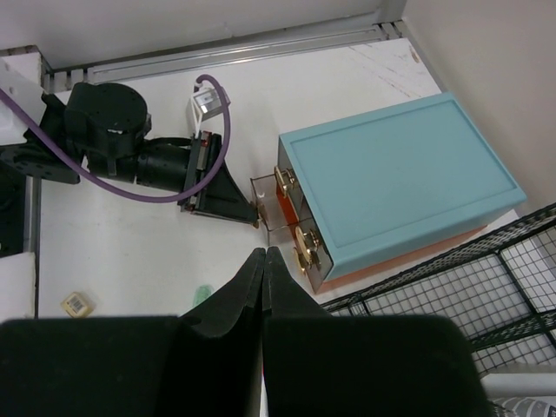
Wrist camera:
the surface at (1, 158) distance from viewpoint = 34.8 cm
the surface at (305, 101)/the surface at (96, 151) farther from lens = The surface at (305, 101)
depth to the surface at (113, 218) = 49.6 cm
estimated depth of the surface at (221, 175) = 42.6 cm
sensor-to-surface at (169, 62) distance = 65.1 cm
